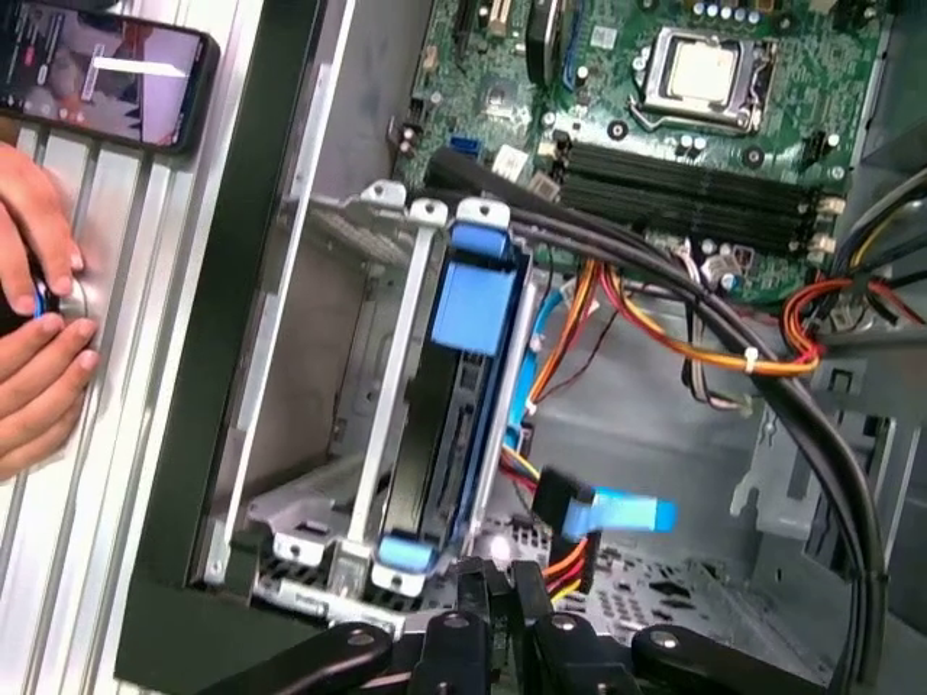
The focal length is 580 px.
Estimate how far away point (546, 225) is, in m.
0.254
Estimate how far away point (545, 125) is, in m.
0.323
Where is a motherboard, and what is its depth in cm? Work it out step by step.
Pixel: (700, 122)
Opposite edges: (423, 49), (854, 163)
Apparent size = sqrt((854 - 423)**2 + (163 - 49)**2) = 446 px
Physical size ~ 24.8 cm
Depth = focal length * physical size / apparent size = 580 * 24.8 / 446 = 32.3 cm
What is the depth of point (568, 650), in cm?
9.4
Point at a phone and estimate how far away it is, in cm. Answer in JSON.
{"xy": [126, 80], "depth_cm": 36.2}
